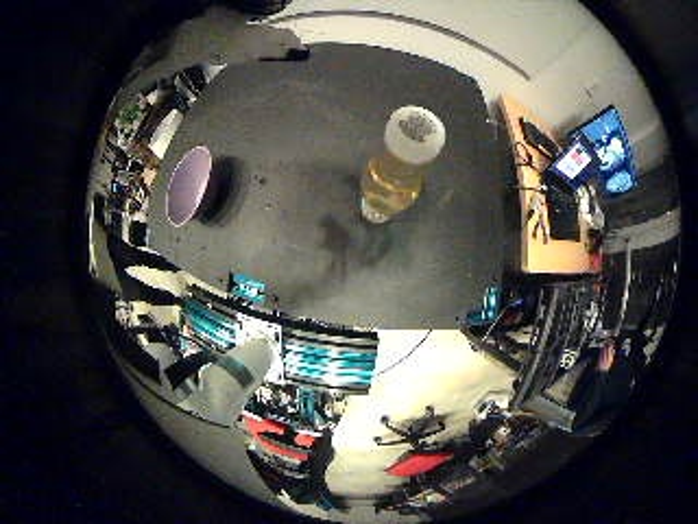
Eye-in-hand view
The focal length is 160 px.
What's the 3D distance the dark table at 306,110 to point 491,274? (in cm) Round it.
59
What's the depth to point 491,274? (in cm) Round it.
32
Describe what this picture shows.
A fisheye view of a cluttered room shows a dark grey tabletop holding a purple bowl and a glass of golden, beer-like drink with foam on top, with a desk and screens off to the right.
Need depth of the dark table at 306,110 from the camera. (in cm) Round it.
36
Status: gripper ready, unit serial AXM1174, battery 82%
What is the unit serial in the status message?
The unit serial is AXM1174.
